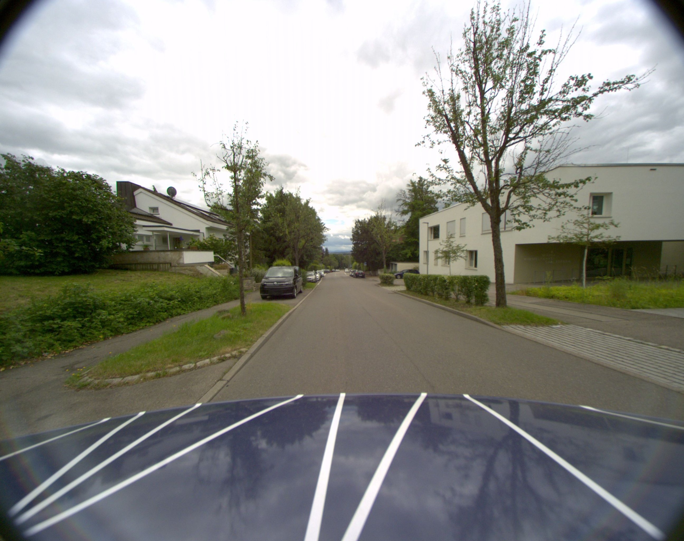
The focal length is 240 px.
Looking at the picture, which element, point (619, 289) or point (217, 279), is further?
point (217, 279)

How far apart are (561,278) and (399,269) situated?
81.3ft

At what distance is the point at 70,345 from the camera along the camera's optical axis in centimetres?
517

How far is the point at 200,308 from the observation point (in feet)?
32.7

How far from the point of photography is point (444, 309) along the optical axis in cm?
933

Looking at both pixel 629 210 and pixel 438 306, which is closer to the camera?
pixel 438 306

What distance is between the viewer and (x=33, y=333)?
4.89m

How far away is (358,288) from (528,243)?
12.9 metres

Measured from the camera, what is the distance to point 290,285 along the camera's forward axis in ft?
43.1

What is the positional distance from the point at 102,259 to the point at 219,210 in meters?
11.2

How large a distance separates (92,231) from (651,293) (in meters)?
23.1

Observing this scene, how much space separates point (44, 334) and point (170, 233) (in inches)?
642

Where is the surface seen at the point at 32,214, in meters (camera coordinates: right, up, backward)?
(-12.68, 2.39, -9.80)

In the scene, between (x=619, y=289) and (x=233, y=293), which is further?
(x=233, y=293)

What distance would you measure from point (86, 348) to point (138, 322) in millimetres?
1659

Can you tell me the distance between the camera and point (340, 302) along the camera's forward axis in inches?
484

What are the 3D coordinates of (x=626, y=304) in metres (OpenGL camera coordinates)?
(9.75, -1.09, -8.26)

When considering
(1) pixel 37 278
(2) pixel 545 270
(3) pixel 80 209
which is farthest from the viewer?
(2) pixel 545 270

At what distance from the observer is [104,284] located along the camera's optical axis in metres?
10.3

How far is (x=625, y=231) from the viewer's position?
49.2 feet

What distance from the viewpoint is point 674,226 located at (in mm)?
15119

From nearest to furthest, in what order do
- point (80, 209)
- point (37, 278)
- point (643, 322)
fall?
point (643, 322)
point (37, 278)
point (80, 209)

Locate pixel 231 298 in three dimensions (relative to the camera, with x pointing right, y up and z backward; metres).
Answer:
(-6.11, -1.40, -13.14)
